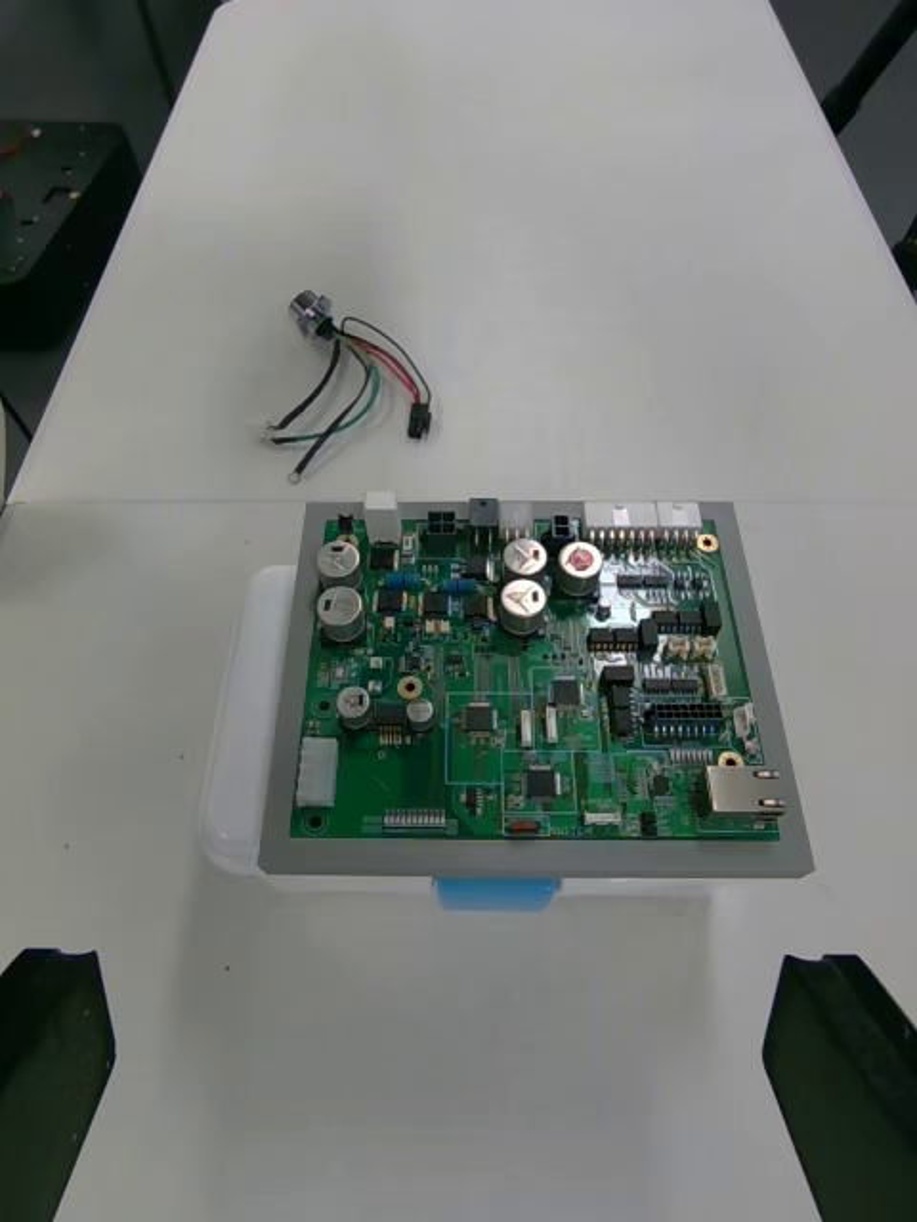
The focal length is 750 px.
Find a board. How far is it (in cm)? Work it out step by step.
Pixel: (639, 701)
Edge pixels: (309, 676), (746, 678)
Size in pixels = sqrt((746 - 309)^2 + (678 - 676)^2) = 437 px
Actual size ≈ 17.1 cm
Distance from the camera = focal length * actual size / size in pixels = 750 * 17.1 / 437 = 29.3 cm
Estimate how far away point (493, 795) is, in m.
0.27
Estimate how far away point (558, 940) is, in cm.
37.9
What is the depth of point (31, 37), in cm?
256.4
